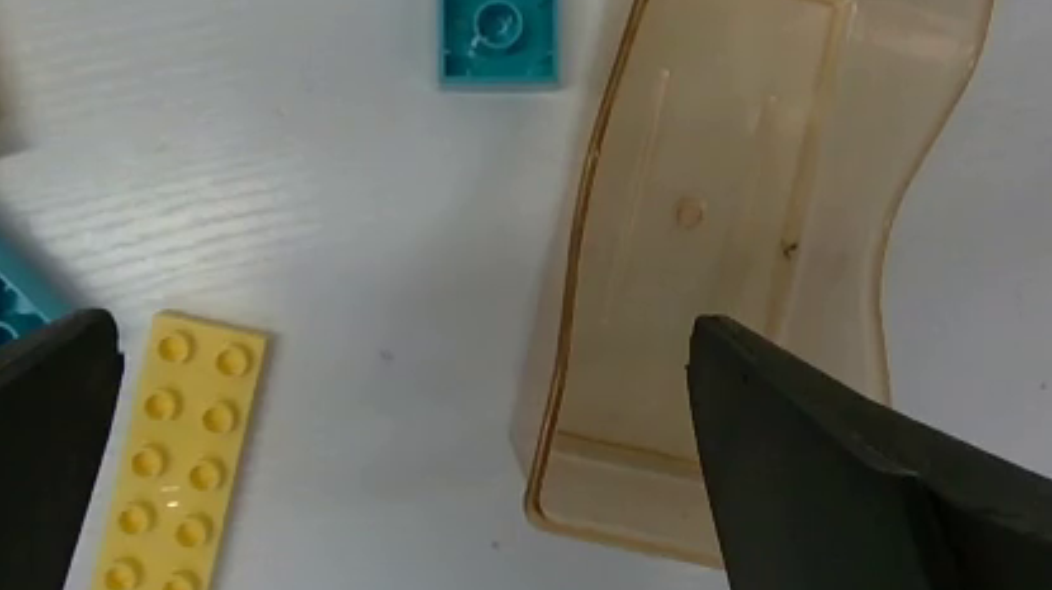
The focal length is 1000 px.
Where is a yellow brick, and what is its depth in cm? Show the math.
Location: (204, 368)
Edges: (117, 479), (228, 505)
Size in pixels = √((228 - 117)² + (505 - 479)²) = 114 px
True size ≈ 3.1 cm
Depth = focal length × true size / size in pixels = 1000 × 3.1 / 114 = 27.2 cm
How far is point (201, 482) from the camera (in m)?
0.270
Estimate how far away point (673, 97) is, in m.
0.285
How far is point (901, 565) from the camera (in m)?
0.081
